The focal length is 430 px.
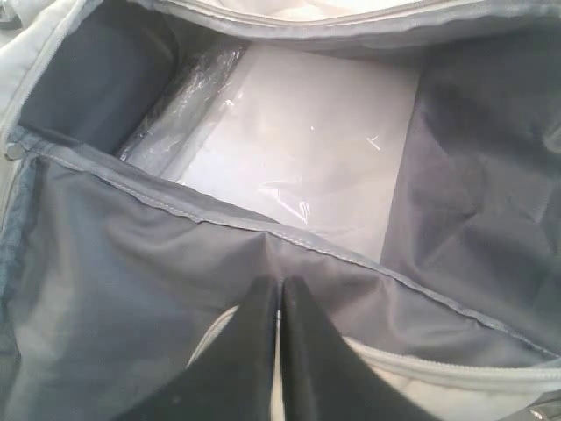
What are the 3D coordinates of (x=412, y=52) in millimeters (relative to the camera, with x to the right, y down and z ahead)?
(94, -99, 306)

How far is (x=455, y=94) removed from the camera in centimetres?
29.0

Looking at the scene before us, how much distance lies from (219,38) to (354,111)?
0.507 feet

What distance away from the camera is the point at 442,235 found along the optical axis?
247 mm

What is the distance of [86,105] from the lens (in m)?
0.340

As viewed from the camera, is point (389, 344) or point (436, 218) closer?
point (389, 344)

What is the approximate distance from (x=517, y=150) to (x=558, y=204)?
0.144 feet

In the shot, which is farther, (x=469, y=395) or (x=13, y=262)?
(x=13, y=262)

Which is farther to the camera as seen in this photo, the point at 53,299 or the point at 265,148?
the point at 265,148

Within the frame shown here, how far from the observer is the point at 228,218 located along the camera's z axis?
0.849 feet

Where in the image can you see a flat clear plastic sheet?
[307, 132]

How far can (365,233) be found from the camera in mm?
317

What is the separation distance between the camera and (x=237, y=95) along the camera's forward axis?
1.282 ft

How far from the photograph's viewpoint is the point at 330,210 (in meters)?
0.331

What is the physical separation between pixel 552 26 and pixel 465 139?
0.075 m

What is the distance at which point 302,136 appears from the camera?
0.362 metres

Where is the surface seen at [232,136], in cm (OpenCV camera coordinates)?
(-4.1, -4.8, 37.5)

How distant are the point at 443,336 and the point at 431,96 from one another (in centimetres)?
18.0
